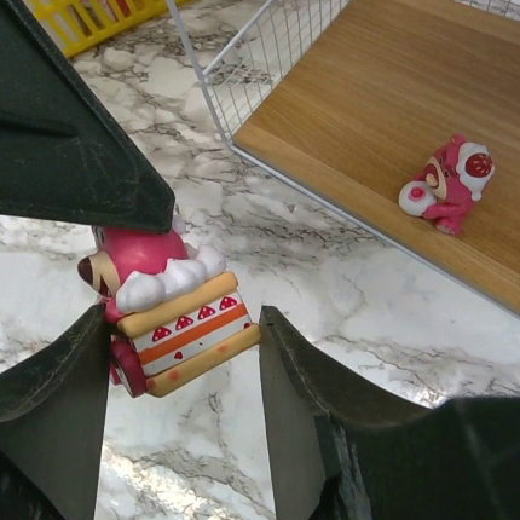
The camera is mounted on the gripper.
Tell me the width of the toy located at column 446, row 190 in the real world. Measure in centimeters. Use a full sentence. The real width of the toy located at column 446, row 190 is roughly 3.5 centimeters.
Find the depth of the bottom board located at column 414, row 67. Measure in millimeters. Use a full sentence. The camera is separated from the bottom board located at column 414, row 67 by 356 millimeters.
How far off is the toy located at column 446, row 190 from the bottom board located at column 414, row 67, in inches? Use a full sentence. Going straight from the bottom board located at column 414, row 67 to the toy located at column 446, row 190 covers 5.3 inches.
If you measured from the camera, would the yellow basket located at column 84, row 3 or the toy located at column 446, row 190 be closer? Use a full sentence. Of the two, the yellow basket located at column 84, row 3 and the toy located at column 446, row 190, the one nearest the camera is the toy.
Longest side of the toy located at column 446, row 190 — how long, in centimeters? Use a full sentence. In real life, the toy located at column 446, row 190 is about 5.3 centimeters long.
